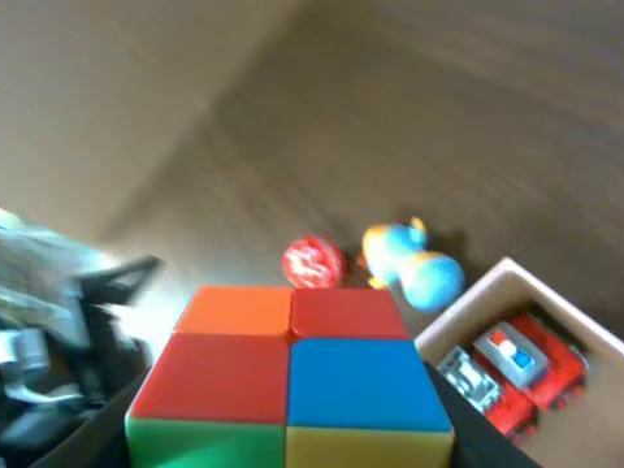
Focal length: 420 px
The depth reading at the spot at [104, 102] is 30 in.
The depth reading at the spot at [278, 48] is 32 in.
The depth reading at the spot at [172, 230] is 29 in.
